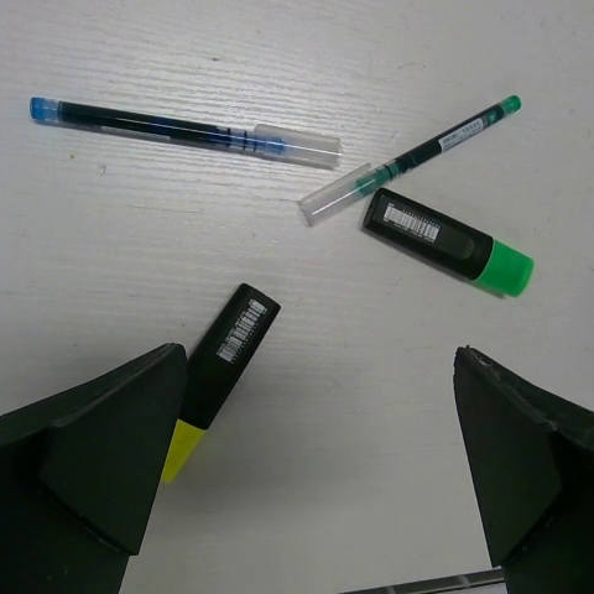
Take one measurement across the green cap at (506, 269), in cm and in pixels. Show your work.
True size ≈ 2.5 cm
Edge pixels: (495, 291), (516, 251)
Apparent size = √((516 - 495)² + (291 - 251)²) = 45 px
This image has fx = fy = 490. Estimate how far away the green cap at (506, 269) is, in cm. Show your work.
Depth = focal length × true size / apparent size = 490 × 2.5 / 45 = 27.2 cm
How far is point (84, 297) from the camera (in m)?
0.229
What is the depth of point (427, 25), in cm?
26.1
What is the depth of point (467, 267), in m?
0.274
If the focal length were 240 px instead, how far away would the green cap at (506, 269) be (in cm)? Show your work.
Depth = focal length × true size / apparent size = 240 × 2.5 / 45 = 13.3 cm
